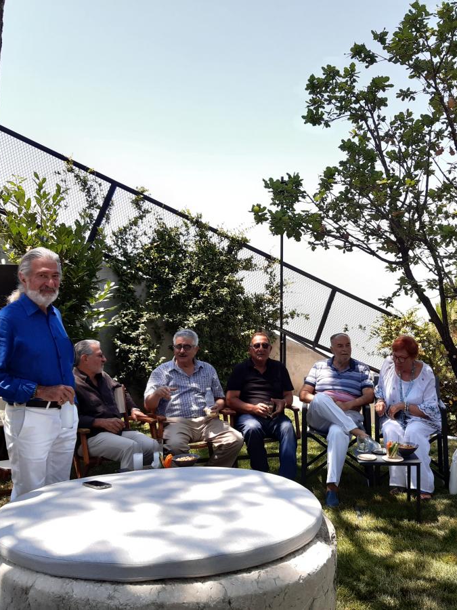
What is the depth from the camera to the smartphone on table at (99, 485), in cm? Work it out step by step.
Edge pixels: (84, 481), (109, 487)
Real size across the view ≈ 10.6 cm
Apparent size = √((109 − 84)² + (487 − 481)²) = 26 px
Focal length ≈ 670 px
Distance from the camera = focal length × real size ÷ apparent size = 670 × 10.6 ÷ 26 = 273.2 cm
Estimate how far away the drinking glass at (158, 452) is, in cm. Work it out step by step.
Edge pixels: (157, 439), (155, 468)
Real size across the view ≈ 21.2 cm
Apparent size = √((157 − 155)² + (468 − 439)²) = 29 px
Distance from the camera = focal length × real size ÷ apparent size = 670 × 21.2 ÷ 29 = 489.8 cm
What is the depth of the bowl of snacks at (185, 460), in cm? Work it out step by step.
Edge pixels: (171, 460), (199, 458)
Real size across the view ≈ 16.2 cm
Apparent size = √((199 − 171)² + (460 − 458)²) = 28 px
Distance from the camera = focal length × real size ÷ apparent size = 670 × 16.2 ÷ 28 = 387.6 cm
